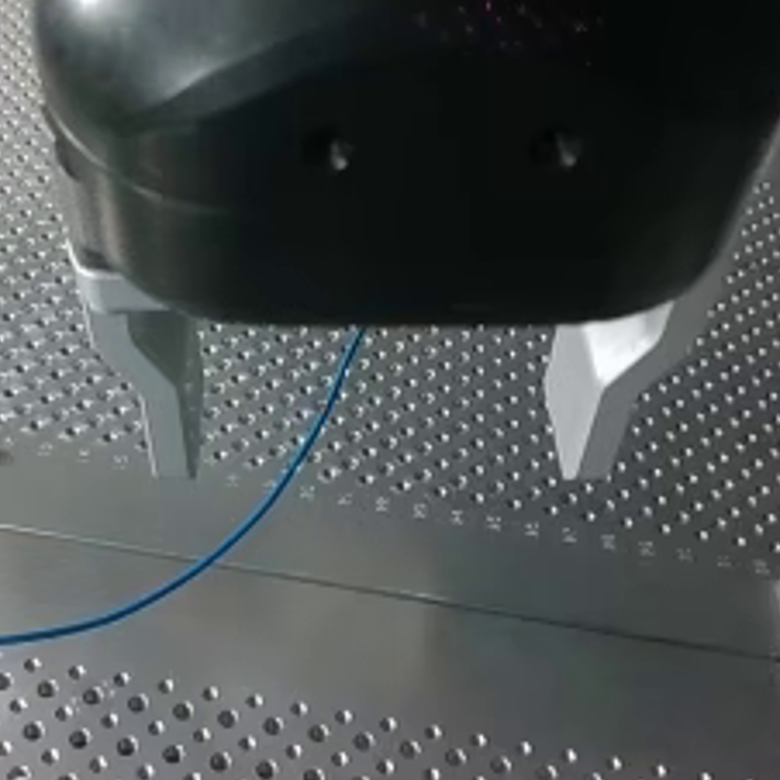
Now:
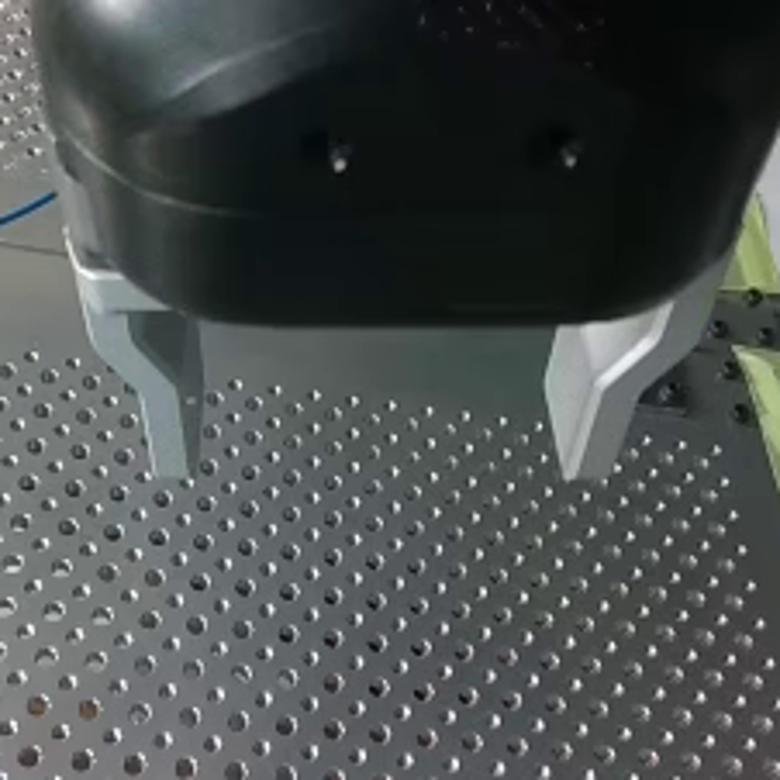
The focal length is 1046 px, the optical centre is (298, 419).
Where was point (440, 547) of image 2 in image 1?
out of view
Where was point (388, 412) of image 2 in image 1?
[565, 764]
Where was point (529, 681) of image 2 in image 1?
out of view
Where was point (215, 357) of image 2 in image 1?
[365, 689]
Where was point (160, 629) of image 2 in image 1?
out of view
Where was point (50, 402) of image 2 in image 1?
[182, 744]
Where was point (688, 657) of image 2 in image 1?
out of view
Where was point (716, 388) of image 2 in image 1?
out of view
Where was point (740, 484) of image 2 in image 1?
out of view
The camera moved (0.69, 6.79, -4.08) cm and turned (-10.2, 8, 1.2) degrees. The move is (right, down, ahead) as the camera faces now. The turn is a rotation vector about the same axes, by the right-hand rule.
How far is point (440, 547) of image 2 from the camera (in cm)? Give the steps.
Match in image 1: out of view, so can't triangulate
Depth ≈ 49.5 cm
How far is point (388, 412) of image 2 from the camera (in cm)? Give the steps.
Match in image 1: (565, 764)
Lens distortion: small
With the camera's turn undone = (565, 764) rotated by (10.2, -8, -1.2) degrees = (411, 557)
Disparity in y = 557 - 412 = 145 px
Pixels from centre = 557 - 419 = 138 px
Depth = (focal length × move down - pixels from centre × move ahead) / disparity = (1046 × 6.79 - 138 × (-4.08)) / 145 = (7102.34 - (-563.04)) / 145 = 7665.38 / 145 = 52.9 cm
